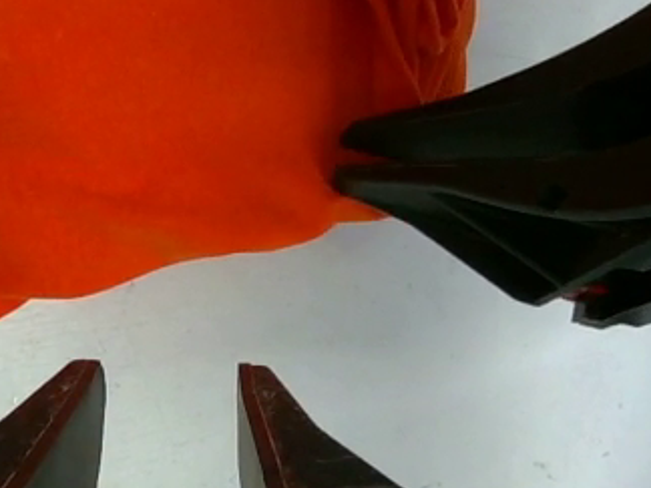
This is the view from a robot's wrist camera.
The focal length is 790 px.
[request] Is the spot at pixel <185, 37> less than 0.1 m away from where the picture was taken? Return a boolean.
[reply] False
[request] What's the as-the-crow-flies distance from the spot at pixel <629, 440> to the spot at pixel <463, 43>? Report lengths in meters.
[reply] ~0.403 m.
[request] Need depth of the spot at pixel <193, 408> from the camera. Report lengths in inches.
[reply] ~12.3 in.
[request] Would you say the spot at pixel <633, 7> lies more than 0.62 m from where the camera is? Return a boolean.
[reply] False
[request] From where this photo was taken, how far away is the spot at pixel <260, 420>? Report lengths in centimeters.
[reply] ~11.3 cm.
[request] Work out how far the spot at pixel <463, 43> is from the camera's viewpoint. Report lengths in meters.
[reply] ~0.308 m.
